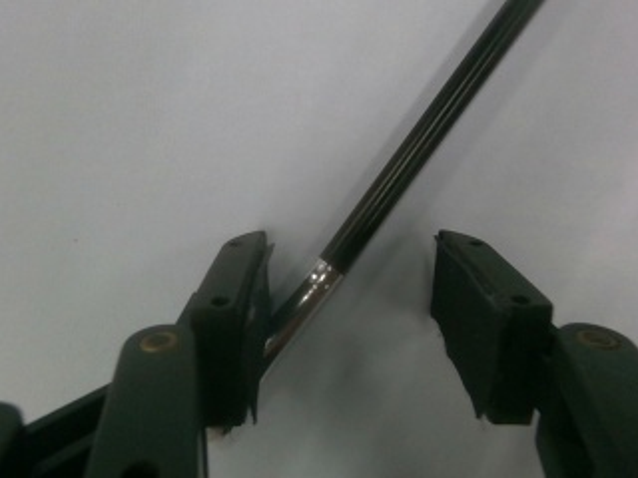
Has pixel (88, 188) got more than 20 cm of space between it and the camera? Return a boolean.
false
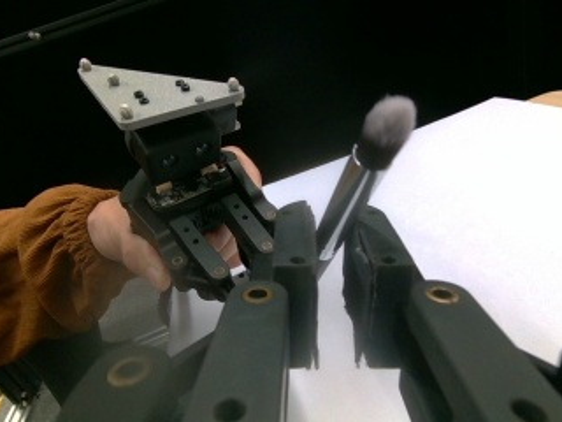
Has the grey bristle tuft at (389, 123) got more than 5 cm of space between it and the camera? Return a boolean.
true
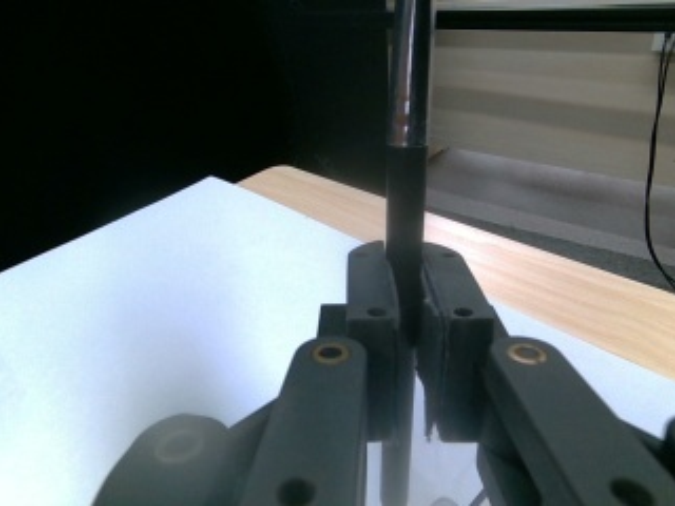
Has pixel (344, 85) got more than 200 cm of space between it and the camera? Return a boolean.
false
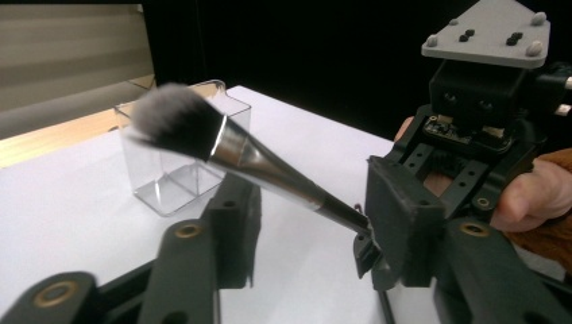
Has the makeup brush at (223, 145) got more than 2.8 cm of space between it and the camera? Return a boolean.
true
